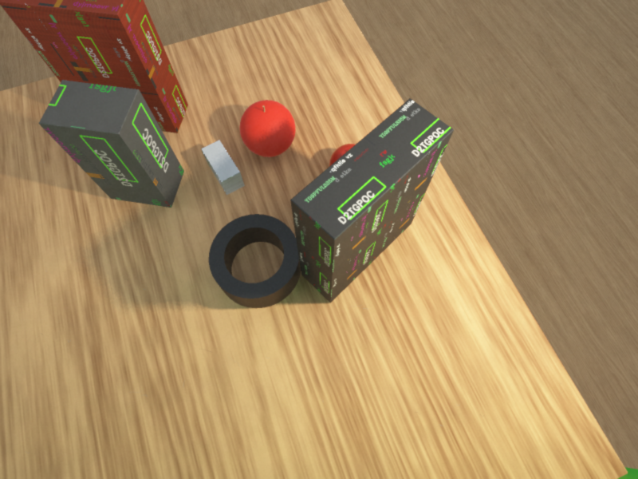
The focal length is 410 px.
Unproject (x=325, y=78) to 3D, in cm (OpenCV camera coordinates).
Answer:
(1.2, -27.4, 70.1)

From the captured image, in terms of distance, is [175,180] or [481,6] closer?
[175,180]

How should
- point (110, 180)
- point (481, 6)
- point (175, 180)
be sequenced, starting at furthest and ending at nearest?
point (481, 6) → point (175, 180) → point (110, 180)

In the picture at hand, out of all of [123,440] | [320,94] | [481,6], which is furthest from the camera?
[481,6]

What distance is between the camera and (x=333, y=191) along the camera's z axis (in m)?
0.37

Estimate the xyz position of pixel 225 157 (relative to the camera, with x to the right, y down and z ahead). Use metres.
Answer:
(-0.135, -0.118, 0.593)

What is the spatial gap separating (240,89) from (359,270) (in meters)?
0.38

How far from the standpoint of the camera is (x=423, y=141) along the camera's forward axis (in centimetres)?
39.2

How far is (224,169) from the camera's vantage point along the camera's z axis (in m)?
0.58

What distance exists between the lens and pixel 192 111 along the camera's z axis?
2.215 ft

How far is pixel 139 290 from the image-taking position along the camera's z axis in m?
0.55

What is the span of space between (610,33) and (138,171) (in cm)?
219.4

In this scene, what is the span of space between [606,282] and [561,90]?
834 millimetres

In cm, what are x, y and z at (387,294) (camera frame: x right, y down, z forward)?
(9.2, 7.3, 54.9)

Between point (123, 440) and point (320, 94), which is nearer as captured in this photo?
point (123, 440)

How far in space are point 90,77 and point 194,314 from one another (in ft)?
1.18

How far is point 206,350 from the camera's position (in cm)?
52.2

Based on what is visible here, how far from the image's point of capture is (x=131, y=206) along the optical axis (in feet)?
1.99

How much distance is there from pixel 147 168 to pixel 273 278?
0.21m

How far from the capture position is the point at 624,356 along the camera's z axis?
4.209ft

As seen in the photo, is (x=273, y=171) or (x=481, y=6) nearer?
(x=273, y=171)

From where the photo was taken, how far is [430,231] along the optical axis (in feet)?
1.92

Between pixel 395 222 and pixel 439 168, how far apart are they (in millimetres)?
181
